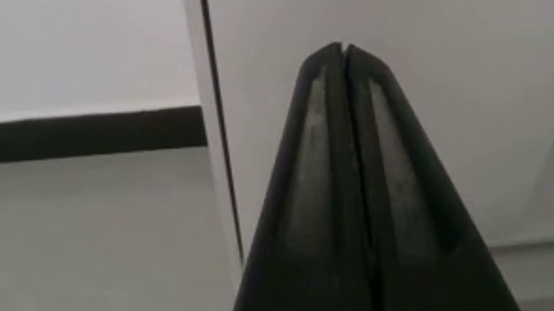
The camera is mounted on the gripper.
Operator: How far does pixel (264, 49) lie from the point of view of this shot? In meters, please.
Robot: 0.336
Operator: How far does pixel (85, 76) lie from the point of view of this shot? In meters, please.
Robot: 0.688
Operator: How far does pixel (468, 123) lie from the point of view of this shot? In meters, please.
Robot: 0.407
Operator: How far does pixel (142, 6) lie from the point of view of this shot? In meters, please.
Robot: 0.624
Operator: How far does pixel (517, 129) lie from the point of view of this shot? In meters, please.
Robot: 0.417
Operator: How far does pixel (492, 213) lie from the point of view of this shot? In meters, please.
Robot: 0.499
